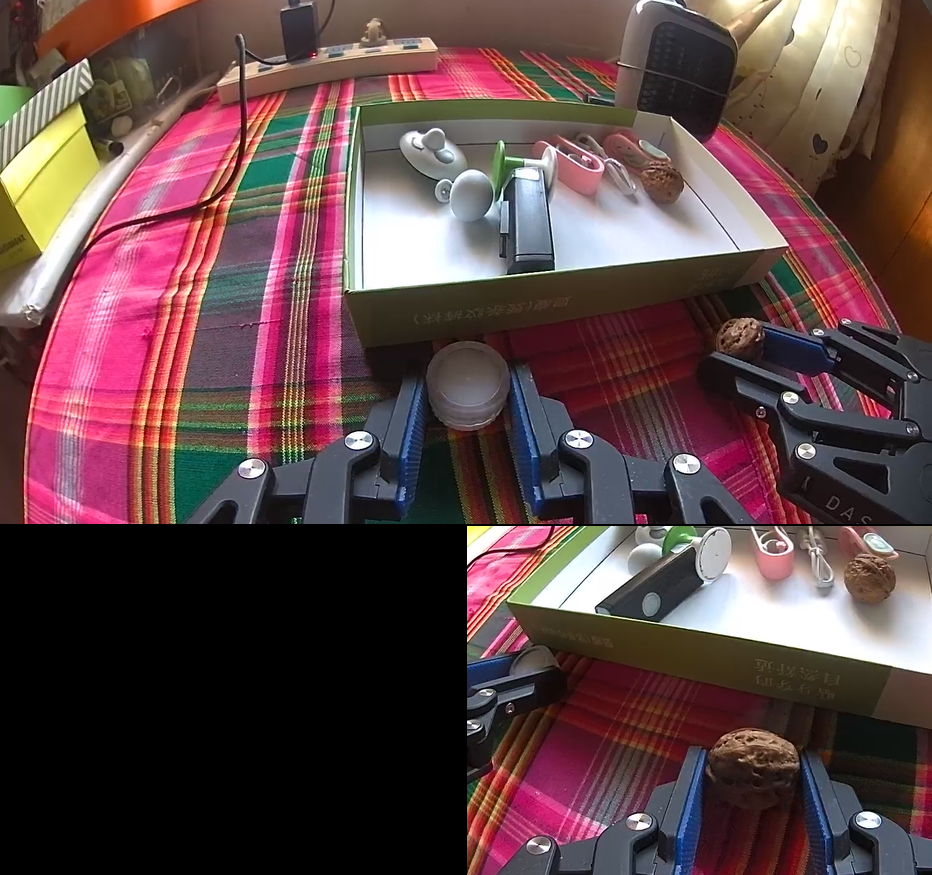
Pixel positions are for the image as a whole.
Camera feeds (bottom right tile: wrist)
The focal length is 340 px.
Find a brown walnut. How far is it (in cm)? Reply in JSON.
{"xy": [752, 763], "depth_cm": 10.2}
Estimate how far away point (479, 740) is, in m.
0.08
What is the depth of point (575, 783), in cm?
12.7
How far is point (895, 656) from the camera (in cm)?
15.7
